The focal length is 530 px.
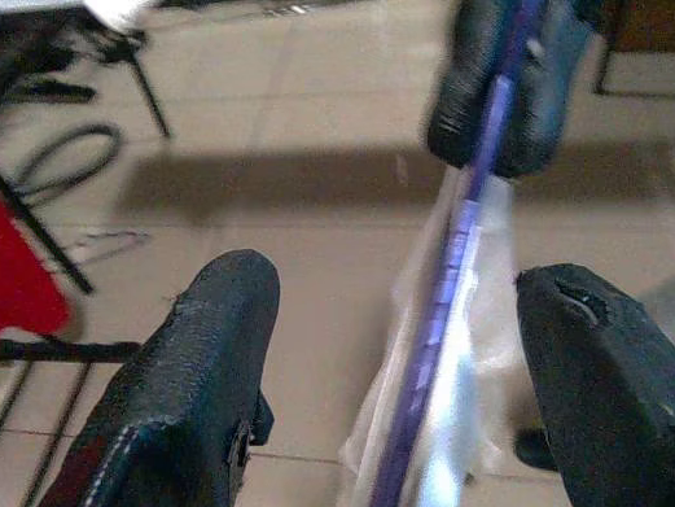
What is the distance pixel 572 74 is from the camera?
13.0cm

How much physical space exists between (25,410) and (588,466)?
4.019ft

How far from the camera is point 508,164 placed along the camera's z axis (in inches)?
4.86

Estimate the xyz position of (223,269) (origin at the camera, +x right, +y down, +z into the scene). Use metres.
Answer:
(-0.019, 0.003, 0.088)

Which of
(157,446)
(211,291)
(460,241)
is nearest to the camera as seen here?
(157,446)

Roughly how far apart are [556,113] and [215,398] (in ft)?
0.34

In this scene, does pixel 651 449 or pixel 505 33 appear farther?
pixel 505 33

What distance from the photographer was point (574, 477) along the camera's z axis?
0.07m

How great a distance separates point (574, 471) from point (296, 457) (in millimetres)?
932

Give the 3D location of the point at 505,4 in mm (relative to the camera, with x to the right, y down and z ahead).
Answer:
(44, -64, 131)

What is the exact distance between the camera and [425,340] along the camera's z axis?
0.11 m

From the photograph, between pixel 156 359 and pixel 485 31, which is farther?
pixel 485 31

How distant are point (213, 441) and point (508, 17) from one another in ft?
0.40

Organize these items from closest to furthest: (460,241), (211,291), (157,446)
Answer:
(157,446) < (211,291) < (460,241)

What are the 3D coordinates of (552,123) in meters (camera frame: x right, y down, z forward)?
(0.052, -0.031, 0.124)

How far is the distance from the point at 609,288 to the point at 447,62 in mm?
78

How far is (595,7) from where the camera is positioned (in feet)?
0.46

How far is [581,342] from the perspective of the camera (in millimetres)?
74

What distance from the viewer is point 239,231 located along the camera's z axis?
1.27 meters

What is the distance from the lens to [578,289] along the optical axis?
3.24 inches

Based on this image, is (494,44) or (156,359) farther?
(494,44)

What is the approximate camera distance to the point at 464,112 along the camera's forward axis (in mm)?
126
